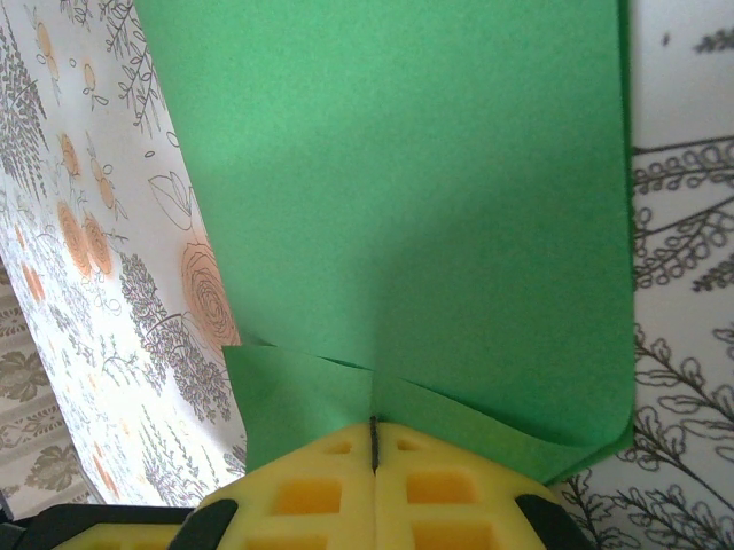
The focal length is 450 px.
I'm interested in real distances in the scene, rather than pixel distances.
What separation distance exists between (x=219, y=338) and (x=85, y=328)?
0.196m

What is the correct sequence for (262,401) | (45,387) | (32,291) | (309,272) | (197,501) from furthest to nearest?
(45,387) → (32,291) → (197,501) → (262,401) → (309,272)

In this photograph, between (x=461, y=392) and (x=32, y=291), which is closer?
(x=461, y=392)

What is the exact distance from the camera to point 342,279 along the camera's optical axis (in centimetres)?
8.6

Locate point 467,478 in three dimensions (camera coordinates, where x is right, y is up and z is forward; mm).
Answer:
(15, -32, 70)

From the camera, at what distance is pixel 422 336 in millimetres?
76

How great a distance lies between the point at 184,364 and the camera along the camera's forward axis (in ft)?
0.549

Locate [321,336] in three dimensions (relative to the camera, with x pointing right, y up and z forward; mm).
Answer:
(-11, -13, 98)

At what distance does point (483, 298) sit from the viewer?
0.065 meters

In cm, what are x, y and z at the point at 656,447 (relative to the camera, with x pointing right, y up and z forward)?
(3.5, -2.1, 5.5)

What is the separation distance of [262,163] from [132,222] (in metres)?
0.093

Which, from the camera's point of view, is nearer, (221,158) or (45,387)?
(221,158)

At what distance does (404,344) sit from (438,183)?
0.099ft

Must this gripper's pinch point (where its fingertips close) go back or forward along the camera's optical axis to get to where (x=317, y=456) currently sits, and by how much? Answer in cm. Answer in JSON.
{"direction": "back", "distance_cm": 1.8}

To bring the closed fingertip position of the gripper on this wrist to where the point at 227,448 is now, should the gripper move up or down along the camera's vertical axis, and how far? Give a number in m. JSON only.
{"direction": "down", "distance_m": 0.028}

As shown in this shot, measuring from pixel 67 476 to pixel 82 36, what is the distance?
2.216 feet

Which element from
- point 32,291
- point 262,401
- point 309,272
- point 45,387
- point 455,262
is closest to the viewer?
point 455,262

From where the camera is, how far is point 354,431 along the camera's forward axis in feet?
0.277

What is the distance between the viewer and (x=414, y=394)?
0.269 feet

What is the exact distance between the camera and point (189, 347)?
0.517ft

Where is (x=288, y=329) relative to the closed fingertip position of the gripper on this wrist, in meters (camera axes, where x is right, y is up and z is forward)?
(-0.021, 0.023, 0.013)

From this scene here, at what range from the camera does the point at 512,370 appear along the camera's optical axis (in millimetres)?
66

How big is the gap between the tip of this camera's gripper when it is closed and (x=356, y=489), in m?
0.028

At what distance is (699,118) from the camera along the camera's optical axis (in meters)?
0.042

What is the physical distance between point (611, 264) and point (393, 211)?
0.033 m

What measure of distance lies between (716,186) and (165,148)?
0.406 ft

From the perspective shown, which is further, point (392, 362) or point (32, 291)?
point (32, 291)
